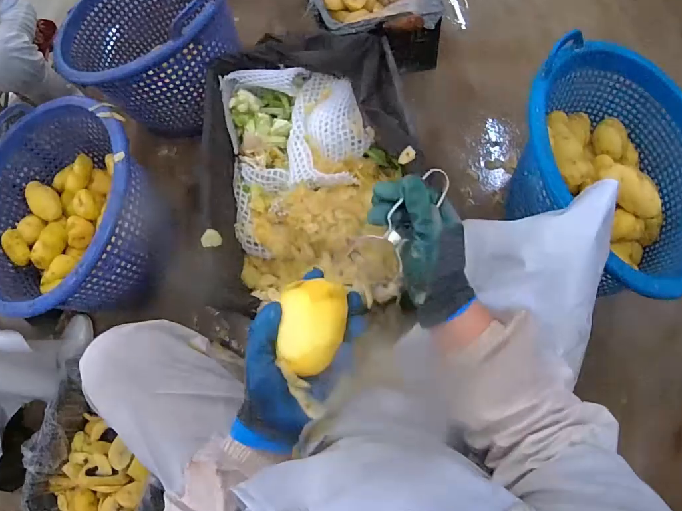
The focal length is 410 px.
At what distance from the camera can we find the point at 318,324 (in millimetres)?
376

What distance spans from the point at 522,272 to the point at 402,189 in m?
0.165

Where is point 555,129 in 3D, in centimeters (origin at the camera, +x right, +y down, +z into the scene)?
(42.6, -22.9, 68.7)

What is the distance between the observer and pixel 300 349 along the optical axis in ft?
1.208

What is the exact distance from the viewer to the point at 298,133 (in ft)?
2.218

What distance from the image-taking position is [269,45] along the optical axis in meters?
0.667

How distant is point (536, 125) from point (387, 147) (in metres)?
0.254

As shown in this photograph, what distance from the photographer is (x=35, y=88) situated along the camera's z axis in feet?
2.419

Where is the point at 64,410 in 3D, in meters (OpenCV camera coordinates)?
(-0.537, 0.328, 0.644)

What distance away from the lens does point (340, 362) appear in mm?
394

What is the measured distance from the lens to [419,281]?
386mm

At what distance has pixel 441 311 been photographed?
0.387 metres

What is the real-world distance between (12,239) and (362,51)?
0.817 metres

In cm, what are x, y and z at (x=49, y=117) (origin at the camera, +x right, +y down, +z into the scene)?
(-60.9, -29.7, 67.4)

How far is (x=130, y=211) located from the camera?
649 millimetres

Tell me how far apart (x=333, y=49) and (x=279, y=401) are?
57.0cm
